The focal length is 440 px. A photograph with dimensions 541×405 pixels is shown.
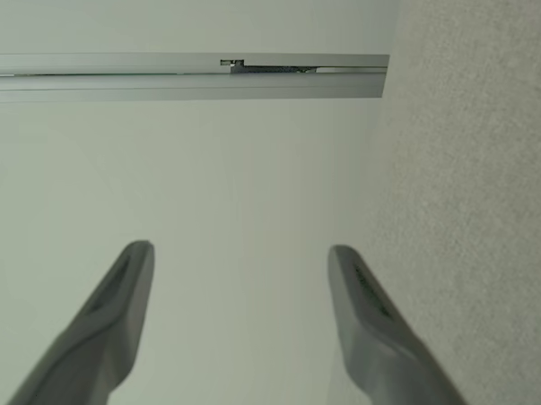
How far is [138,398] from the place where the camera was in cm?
105.3

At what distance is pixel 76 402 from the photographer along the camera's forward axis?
65 millimetres

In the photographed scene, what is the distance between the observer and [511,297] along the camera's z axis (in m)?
0.194

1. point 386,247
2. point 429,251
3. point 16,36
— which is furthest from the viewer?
point 16,36

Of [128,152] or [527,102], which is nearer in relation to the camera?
[527,102]

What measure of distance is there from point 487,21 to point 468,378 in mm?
177

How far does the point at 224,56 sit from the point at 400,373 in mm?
638

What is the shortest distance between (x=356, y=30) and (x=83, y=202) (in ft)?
1.710

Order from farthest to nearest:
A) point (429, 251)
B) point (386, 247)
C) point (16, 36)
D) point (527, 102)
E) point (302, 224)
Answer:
point (302, 224) > point (16, 36) > point (386, 247) > point (429, 251) > point (527, 102)

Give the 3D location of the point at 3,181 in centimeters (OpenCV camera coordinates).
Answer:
(-44.9, -3.6, 71.4)

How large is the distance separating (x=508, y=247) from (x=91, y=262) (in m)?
0.770

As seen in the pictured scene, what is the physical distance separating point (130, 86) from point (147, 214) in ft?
0.741

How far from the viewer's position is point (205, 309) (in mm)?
910

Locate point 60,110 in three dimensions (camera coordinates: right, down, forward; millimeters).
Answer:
(-323, -142, 667)

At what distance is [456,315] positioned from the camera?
9.37 inches

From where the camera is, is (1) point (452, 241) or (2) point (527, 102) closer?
(2) point (527, 102)

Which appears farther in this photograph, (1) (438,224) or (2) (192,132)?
(2) (192,132)

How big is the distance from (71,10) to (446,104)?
553 millimetres

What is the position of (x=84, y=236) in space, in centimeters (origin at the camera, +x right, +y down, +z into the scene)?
(-34.0, 6.3, 78.6)

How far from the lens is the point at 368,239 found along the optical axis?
1.307 feet

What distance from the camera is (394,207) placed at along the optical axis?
33.6 centimetres

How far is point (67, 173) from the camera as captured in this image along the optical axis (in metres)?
0.720

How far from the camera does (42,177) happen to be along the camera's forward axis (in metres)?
0.720
